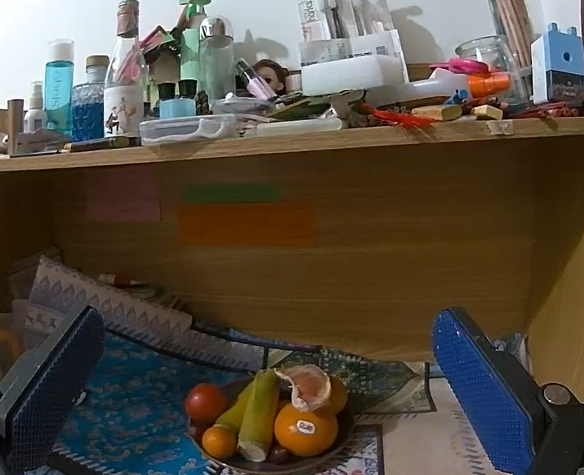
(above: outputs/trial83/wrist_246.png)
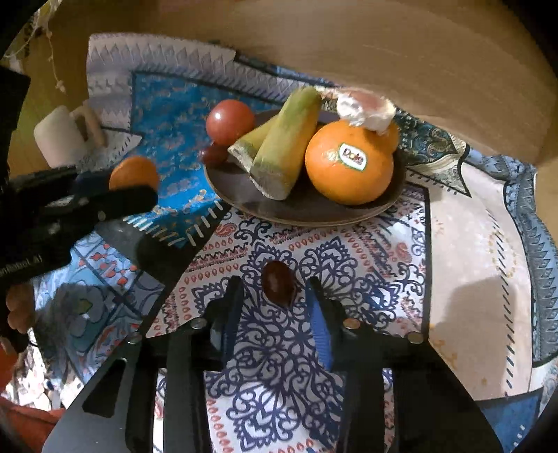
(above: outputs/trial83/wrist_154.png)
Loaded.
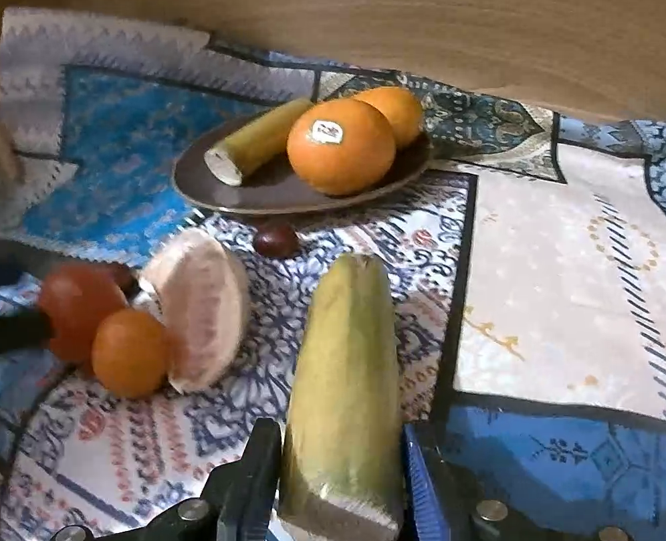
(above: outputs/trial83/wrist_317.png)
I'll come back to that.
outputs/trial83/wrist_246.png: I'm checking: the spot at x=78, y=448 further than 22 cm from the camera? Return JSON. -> {"result": true}
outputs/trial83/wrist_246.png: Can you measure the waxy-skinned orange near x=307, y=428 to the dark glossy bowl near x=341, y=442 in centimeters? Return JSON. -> {"result_cm": 5.1}
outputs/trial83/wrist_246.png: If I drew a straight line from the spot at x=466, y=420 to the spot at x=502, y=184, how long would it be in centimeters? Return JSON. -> {"result_cm": 30.8}
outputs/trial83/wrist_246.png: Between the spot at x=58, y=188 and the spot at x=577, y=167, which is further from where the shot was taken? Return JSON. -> {"result": "spot at x=58, y=188"}
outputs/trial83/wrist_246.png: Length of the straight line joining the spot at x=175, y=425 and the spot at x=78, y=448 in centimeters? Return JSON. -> {"result_cm": 12.7}
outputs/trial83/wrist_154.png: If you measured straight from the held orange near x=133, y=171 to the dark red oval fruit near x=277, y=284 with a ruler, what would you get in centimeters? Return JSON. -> {"result_cm": 11.2}
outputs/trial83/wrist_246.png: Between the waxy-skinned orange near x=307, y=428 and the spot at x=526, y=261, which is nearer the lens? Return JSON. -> {"result": "waxy-skinned orange near x=307, y=428"}
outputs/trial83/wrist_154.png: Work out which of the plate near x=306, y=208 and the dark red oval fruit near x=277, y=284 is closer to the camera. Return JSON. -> {"result": "dark red oval fruit"}
